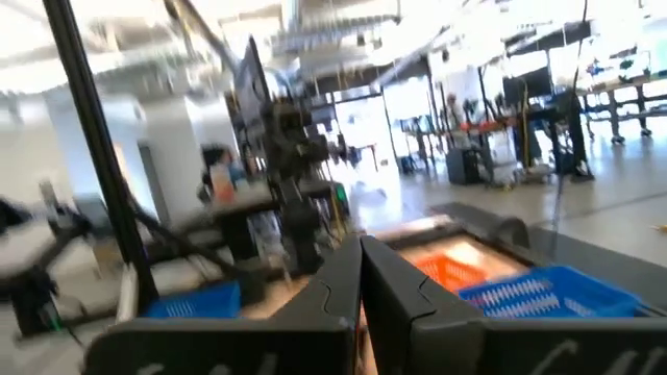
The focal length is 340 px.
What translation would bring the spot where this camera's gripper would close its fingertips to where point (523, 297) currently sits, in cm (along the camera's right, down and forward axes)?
(24.0, 12.2, 33.1)

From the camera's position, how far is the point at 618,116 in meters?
4.51

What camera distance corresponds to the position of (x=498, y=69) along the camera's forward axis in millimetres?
4593

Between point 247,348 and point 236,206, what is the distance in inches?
43.32

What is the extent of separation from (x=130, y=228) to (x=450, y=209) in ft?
12.32

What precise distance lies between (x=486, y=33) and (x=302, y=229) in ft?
17.07

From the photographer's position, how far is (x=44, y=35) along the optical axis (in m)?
3.54

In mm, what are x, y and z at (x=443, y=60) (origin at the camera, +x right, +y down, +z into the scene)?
(1701, -1970, 5158)

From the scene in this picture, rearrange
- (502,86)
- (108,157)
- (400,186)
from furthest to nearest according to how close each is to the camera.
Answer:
(400,186) > (502,86) > (108,157)

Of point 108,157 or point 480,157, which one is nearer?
point 108,157

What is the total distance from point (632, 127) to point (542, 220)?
267.0cm

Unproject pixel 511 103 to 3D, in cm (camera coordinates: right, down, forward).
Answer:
(224.1, -107.9, 421.5)

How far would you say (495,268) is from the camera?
23.52 inches

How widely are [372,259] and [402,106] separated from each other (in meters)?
5.57

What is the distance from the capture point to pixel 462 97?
498.6 centimetres

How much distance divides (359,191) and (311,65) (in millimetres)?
2130

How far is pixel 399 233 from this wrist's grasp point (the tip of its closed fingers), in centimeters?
76.9

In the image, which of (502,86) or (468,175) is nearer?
(502,86)

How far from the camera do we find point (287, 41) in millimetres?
4796

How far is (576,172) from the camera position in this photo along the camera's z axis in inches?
160.96

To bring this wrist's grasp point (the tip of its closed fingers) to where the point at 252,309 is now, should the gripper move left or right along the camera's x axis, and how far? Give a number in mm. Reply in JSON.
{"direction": "left", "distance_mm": 160}

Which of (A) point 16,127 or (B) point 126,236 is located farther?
(A) point 16,127

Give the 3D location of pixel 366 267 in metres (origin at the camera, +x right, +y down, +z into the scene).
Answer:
(0.009, 0.020, 0.086)

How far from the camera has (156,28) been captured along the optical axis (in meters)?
3.93

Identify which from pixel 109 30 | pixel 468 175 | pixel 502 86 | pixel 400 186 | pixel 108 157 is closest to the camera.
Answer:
pixel 108 157

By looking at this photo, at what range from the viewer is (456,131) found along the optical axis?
5.02 meters

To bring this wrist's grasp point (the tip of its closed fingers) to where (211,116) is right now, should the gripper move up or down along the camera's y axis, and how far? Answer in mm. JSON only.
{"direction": "up", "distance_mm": 909}
